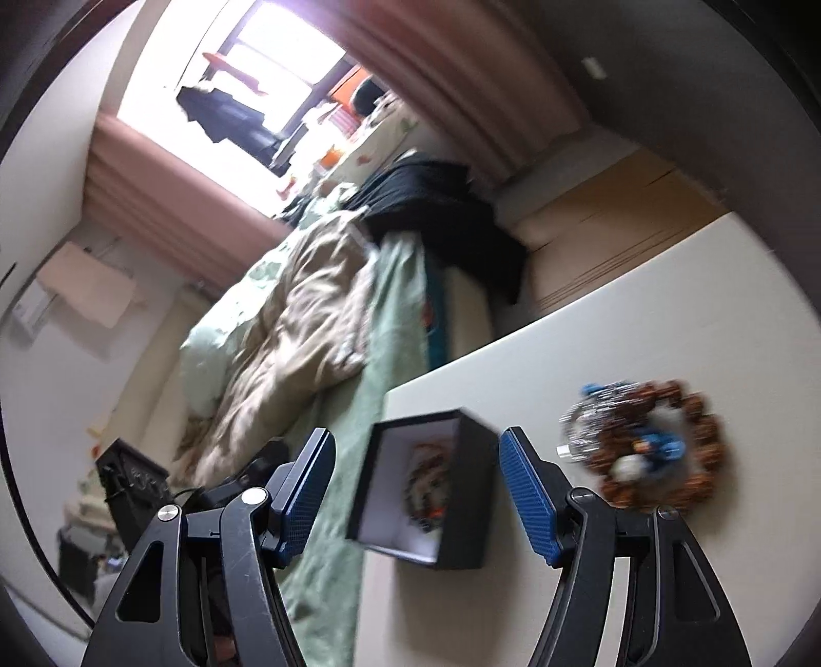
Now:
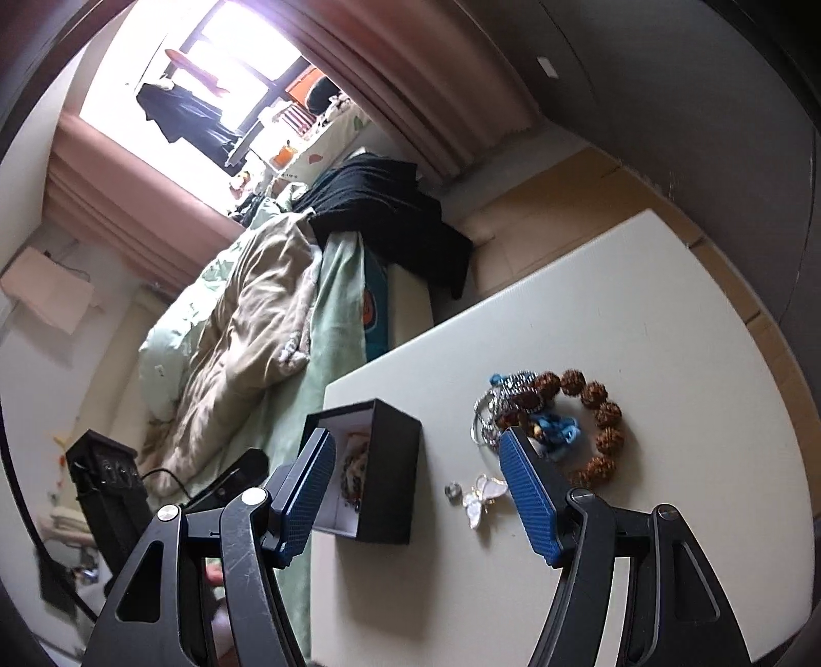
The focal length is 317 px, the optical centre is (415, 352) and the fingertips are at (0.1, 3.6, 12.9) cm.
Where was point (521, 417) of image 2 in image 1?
[624, 431]
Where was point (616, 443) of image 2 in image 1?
[718, 459]
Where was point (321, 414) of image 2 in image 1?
[389, 423]
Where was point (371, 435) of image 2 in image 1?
[452, 449]
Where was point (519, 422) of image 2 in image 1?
[620, 436]
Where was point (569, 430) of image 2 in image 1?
[670, 446]
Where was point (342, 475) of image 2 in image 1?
[406, 490]
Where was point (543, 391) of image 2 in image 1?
[646, 403]
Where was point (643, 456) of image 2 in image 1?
[742, 473]
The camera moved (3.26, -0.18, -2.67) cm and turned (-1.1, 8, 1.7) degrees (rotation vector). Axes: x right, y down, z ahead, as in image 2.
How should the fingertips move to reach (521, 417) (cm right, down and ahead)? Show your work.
In image 1: (624, 431)
Lens distortion: too large to triangulate
Estimated depth ≈ 19.7 cm
Right of the camera ≈ 7.0 cm
Down from the camera ≈ 4.2 cm
Offset = (right, down, depth) - fingertips = (7.0, 4.2, 19.7) - (0.1, 3.6, 12.9) = (6.9, 0.6, 6.8) cm
Between the fingers? no
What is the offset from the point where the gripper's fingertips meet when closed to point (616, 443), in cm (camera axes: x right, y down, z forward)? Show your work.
In image 1: (718, 459)
Lens distortion: too large to triangulate
Estimated depth ≈ 15.4 cm
Right of the camera ≈ 11.8 cm
Down from the camera ≈ 5.3 cm
Offset = (right, down, depth) - fingertips = (11.8, 5.3, 15.4) - (0.1, 3.6, 12.9) = (11.7, 1.7, 2.5) cm
Between the fingers? no
